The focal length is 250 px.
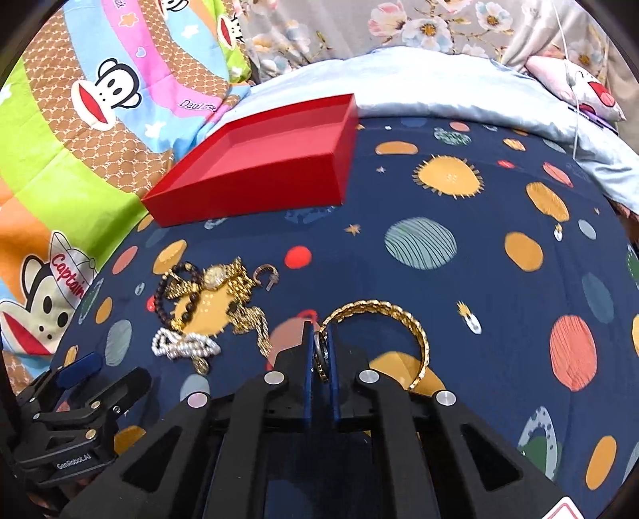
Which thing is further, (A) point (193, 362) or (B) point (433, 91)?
(B) point (433, 91)

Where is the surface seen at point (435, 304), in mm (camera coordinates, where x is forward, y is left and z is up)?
(128, -64, -20)

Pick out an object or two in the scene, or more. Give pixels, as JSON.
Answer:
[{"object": "gold chain", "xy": [383, 315]}]

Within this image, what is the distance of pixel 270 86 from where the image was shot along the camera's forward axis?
2.288 feet

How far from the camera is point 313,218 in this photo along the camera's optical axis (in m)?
0.200

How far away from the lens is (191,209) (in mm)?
234

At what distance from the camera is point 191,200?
0.224 metres

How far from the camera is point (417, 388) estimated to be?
103mm

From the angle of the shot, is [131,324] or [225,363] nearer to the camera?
[225,363]

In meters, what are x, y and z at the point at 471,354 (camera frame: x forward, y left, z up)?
(0.105, -0.077, -0.044)

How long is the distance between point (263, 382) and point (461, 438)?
0.204ft

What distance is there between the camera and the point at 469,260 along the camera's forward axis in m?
0.140

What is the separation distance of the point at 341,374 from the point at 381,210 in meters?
0.142

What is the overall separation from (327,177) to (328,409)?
158 mm

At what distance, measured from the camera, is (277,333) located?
142 mm

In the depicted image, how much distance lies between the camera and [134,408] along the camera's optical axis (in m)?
0.121

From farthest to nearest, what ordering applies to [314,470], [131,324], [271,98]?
[271,98], [131,324], [314,470]

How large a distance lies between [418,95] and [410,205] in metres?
0.275
